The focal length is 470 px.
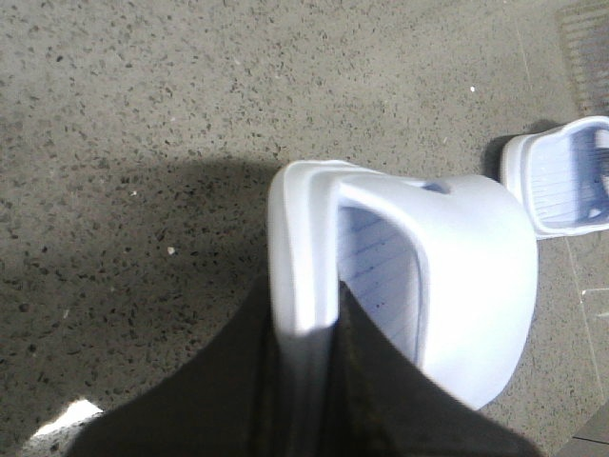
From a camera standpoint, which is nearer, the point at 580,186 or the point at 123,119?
the point at 123,119

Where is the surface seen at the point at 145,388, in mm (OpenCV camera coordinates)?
(-60, 68, 175)

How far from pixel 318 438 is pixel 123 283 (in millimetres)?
108

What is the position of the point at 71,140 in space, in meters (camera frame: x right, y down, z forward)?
(-0.087, -0.025, 0.176)

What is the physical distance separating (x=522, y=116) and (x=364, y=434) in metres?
0.415

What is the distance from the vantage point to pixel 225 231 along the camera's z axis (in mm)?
209

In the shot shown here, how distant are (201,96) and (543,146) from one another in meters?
0.293

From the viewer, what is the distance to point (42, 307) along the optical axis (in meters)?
0.160

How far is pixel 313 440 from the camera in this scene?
10.1 centimetres

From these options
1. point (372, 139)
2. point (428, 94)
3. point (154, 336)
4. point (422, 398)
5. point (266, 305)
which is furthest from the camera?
point (428, 94)

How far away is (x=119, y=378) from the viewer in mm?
171

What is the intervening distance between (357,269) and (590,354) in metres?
0.350

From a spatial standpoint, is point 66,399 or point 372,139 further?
point 372,139

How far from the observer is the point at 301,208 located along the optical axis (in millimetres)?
123

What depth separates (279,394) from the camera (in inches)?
3.83

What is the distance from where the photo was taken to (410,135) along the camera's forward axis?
1.010 feet

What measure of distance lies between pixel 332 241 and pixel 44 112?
12.3 cm

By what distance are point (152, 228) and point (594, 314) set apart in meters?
0.417

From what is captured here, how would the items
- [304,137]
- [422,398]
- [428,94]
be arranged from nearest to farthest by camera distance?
1. [422,398]
2. [304,137]
3. [428,94]

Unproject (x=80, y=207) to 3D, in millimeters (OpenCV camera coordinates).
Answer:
(-83, 0, 174)

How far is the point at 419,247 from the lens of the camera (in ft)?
0.486

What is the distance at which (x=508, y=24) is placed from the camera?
0.431 metres

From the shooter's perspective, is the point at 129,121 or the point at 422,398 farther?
the point at 129,121
